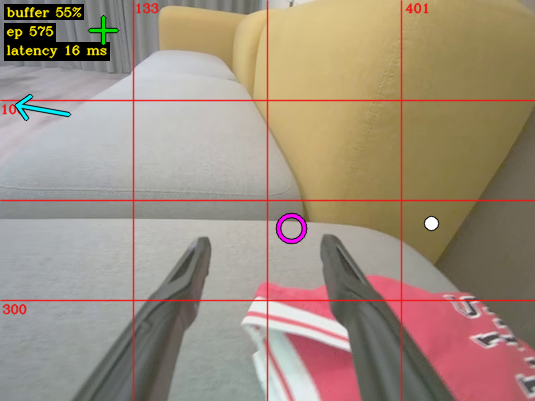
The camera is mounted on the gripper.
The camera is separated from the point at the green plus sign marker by 111.0 inches.
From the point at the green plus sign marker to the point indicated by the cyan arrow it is 61.1 inches.
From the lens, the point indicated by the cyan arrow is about 68.1 inches away.
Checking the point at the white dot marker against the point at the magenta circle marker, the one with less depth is the point at the magenta circle marker.
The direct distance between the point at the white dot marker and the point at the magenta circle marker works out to 12.8 inches.
